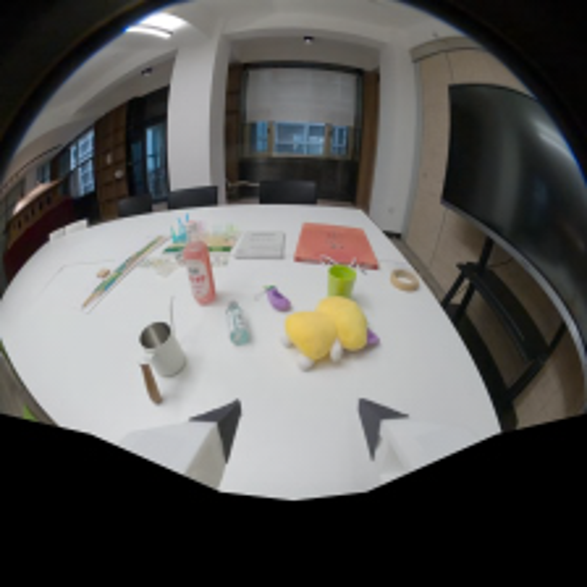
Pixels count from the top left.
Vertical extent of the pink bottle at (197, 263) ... 18.2 centimetres
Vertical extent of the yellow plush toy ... 8.8 centimetres
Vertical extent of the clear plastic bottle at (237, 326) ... 4.2 centimetres
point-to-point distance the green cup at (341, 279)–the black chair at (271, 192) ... 149.1 centimetres
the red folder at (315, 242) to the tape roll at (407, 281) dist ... 38.4 centimetres
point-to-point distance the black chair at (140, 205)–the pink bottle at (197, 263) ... 203.4 centimetres
